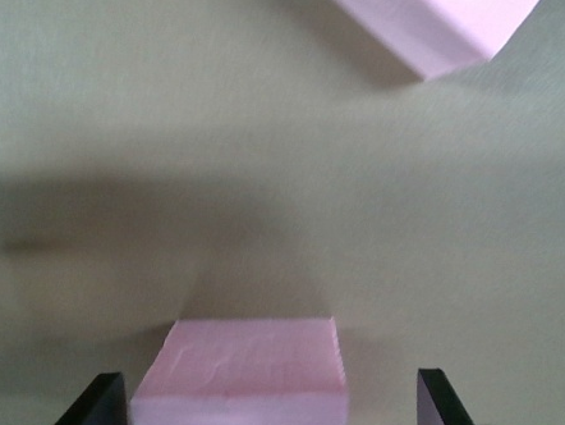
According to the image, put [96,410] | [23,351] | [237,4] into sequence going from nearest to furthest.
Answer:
[96,410]
[237,4]
[23,351]

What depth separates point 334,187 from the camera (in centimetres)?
18.8

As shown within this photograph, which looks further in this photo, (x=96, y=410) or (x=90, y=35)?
(x=90, y=35)

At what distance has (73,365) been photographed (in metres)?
0.199

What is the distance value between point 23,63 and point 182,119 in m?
0.060

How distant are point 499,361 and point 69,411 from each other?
16.0cm

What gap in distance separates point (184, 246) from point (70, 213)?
0.146 feet

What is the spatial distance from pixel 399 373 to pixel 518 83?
0.404ft

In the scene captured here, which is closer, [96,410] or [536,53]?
[96,410]

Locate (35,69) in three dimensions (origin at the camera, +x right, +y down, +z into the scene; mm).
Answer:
(-90, -52, 182)

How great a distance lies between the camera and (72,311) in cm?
19.6

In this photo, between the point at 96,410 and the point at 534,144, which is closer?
the point at 96,410

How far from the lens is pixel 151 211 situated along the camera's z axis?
19.0 centimetres

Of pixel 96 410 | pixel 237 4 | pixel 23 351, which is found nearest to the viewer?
pixel 96 410

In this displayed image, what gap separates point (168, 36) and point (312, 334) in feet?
0.395

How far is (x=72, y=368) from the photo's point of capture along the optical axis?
0.199m

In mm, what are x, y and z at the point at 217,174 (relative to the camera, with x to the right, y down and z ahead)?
(-24, -14, 187)

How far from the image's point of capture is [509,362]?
200 millimetres

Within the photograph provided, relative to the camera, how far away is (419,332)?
0.198 metres

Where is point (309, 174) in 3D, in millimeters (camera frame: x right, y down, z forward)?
(11, -14, 187)

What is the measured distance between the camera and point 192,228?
7.49 inches

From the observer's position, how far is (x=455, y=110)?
18.4 centimetres

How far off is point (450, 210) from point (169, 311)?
0.116 m
